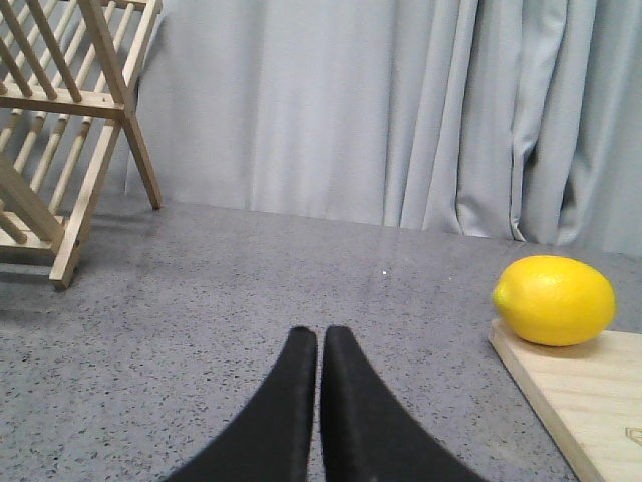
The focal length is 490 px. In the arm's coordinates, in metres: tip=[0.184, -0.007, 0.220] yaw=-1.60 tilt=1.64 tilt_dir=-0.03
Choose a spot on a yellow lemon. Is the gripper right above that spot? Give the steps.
Yellow lemon: pixel (554, 299)
Where the gripper would land: below the image
Gap right in the image: about 0.166 m
Gap up in the image: about 0.197 m
Image right, in the arm's axes = (cos(yaw), sin(yaw)) = (cos(-1.60), sin(-1.60)) = (-0.029, -1.000)
Image up, in the arm's axes = (-sin(yaw), cos(yaw)) = (1.000, -0.029)
Move = gap right * image right + gap up * image up = 0.166 * (-0.029, -1.000) + 0.197 * (1.000, -0.029) = (0.192, -0.172) m
Target = tip + move = (0.184, -0.007) + (0.192, -0.172) = (0.376, -0.179) m
Distance to move = sqrt(0.192^2 + (-0.172)^2) = 0.258 m
Lined up (within 0.02 m)? 0.258 >= 0.02, so no
